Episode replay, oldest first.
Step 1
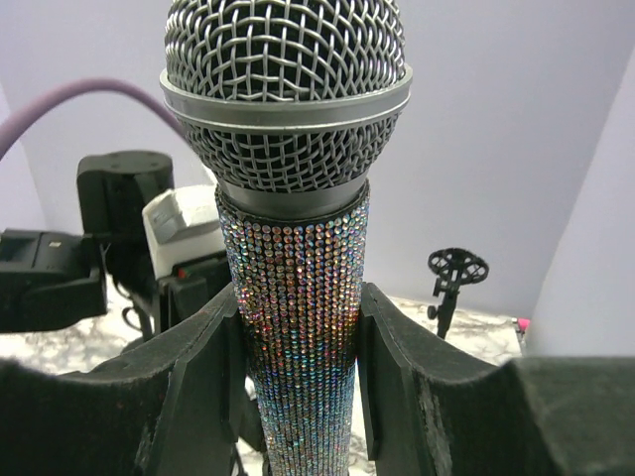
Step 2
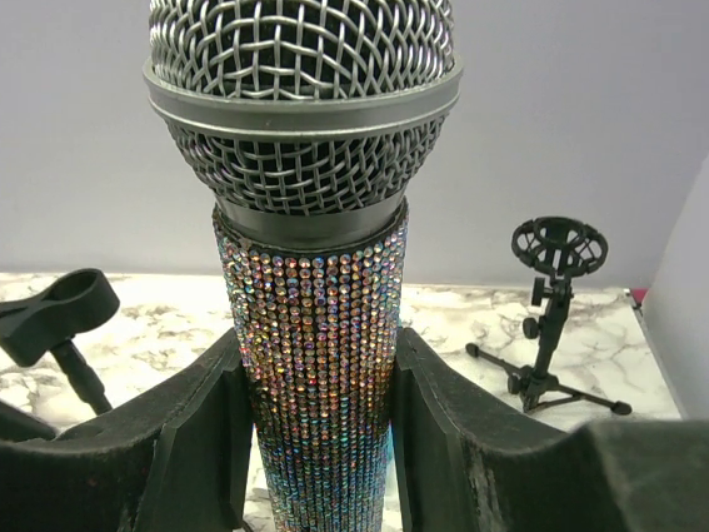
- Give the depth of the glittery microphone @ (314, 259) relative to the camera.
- Approximately 0.084 m.
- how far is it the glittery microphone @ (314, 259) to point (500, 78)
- Around 0.561 m, point to point.
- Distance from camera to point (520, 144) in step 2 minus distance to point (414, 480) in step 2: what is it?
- The gap is 0.518 m.
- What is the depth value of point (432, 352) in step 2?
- I'd estimate 0.117 m.
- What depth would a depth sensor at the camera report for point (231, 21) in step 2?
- About 0.064 m from the camera.
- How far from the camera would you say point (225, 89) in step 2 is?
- It's about 0.067 m away.
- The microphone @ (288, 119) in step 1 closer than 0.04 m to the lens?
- no
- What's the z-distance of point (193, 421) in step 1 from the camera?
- 0.080 m from the camera.
